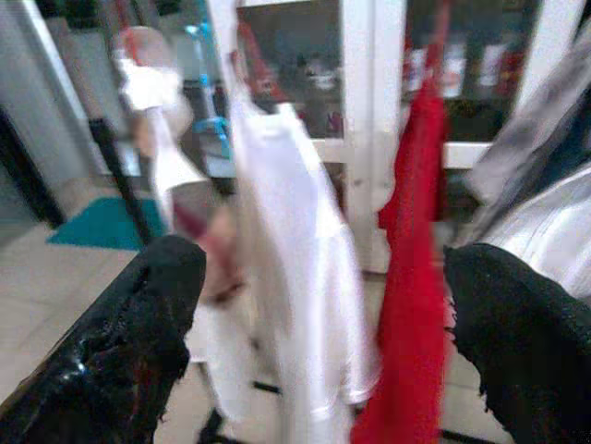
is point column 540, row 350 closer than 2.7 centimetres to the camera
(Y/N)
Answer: N.
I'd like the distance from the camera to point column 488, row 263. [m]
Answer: 0.083 metres.
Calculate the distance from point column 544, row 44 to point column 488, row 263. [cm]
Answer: 90.1 centimetres.
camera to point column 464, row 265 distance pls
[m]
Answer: 0.092 metres.
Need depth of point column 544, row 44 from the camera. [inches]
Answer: 30.1 inches.
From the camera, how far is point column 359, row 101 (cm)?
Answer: 90.6 centimetres.
